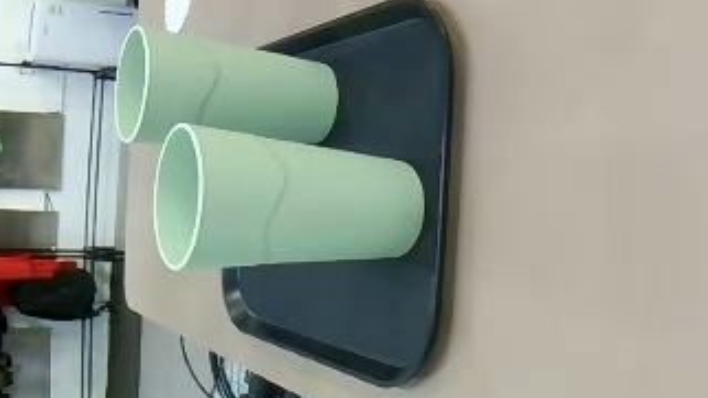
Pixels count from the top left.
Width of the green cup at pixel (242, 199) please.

About 0.070 meters.

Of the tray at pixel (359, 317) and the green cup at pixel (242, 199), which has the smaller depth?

The green cup.

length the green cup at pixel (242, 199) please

About 0.173 meters.

